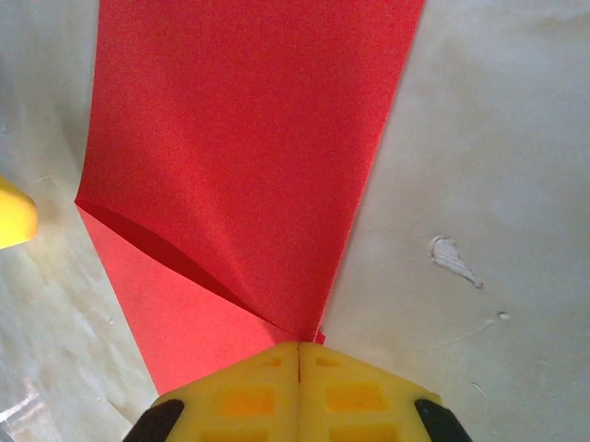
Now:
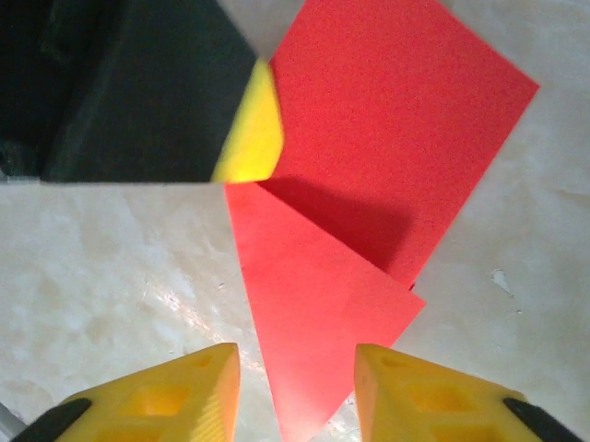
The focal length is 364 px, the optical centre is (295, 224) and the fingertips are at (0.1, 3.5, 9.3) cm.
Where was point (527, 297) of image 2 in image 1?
[508, 281]
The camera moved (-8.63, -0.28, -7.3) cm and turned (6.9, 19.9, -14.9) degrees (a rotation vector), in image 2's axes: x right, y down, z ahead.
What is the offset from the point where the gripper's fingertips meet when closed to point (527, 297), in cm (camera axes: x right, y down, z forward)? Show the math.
In image 1: (508, 281)
Lens distortion: small
Corrected for the turn = (508, 281) rotated by (-6.9, -19.9, 14.9) degrees = (343, 351)
Disparity in x = 343 − 527 = -184 px
Pixels from centre = 343 − 295 = 48 px
Depth = (focal length × move right − pixels from centre × move ahead) / disparity = (364 × (-8.63) − 48 × (-7.3)) / (-184) = (-3141.32 − (-350.4)) / (-184) = -2790.92 / (-184) = 15.2 cm
Right of the camera = (x − centre x) × depth / focal length = (527 − 295) × 15.2 / 364 = 9.7 cm
Down from the camera = (y − centre y) × depth / focal length = (297 − 224) × 15.2 / 364 = 3.0 cm
Offset = (right, down, depth) − fingertips = (9.7, 3.0, 15.2) − (0.1, 3.5, 9.3) = (9.6, -0.5, 5.9) cm
Between the fingers? no
